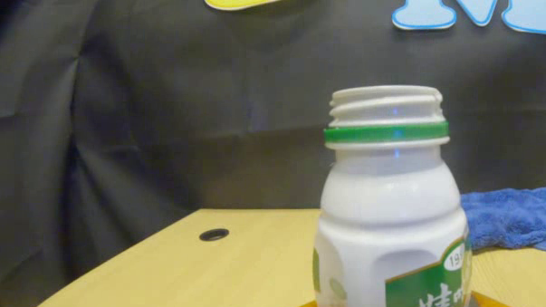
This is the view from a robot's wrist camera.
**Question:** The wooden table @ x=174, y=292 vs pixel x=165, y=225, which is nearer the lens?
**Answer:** The wooden table @ x=174, y=292.

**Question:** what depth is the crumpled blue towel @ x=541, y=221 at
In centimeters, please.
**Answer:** 25.9 centimeters.

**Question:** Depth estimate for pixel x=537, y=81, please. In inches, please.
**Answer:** 14.3 inches.

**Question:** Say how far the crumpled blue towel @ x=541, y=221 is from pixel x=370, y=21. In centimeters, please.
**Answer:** 51.2 centimeters.

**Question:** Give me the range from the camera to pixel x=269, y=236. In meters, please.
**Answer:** 0.499 meters.

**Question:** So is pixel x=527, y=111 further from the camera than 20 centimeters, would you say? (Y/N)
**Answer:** Y.

